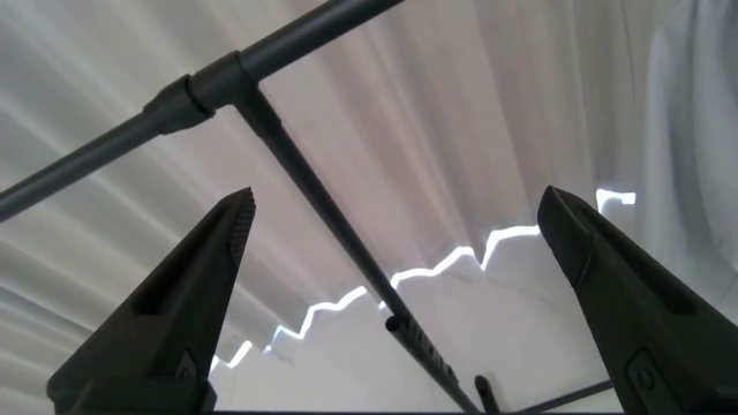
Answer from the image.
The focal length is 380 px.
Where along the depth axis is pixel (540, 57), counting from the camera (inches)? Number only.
37.6
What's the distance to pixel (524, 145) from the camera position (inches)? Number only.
44.1
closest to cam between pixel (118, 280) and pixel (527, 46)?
pixel (527, 46)
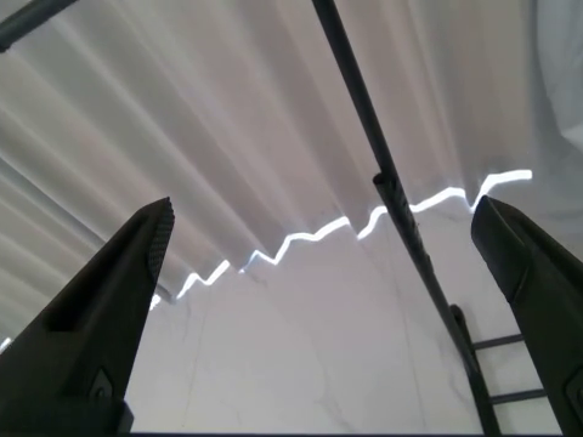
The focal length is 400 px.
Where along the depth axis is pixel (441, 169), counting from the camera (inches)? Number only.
52.0
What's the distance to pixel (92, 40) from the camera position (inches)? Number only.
39.0
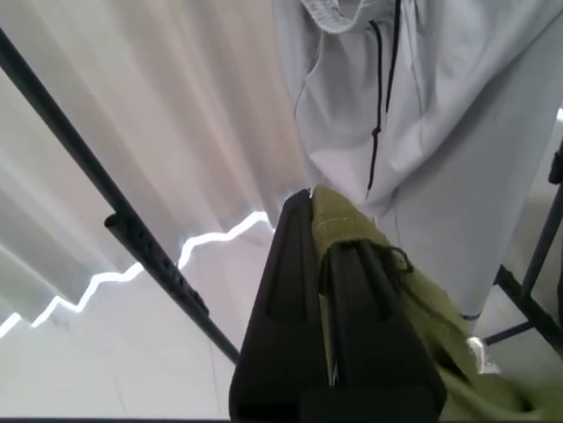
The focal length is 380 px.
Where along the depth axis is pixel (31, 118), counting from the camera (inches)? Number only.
37.1
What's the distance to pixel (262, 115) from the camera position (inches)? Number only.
44.8
